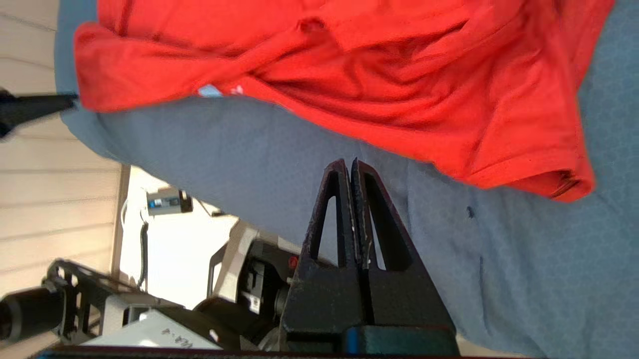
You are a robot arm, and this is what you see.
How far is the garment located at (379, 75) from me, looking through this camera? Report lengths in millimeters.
Approx. 258 millimeters
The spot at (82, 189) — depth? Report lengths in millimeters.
Approx. 1349 millimeters
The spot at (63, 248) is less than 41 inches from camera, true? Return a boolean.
False
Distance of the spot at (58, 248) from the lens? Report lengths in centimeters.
Approx. 132.6 centimeters
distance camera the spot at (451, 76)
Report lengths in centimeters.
Approx. 23.1 centimeters
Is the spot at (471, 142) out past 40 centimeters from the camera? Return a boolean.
False
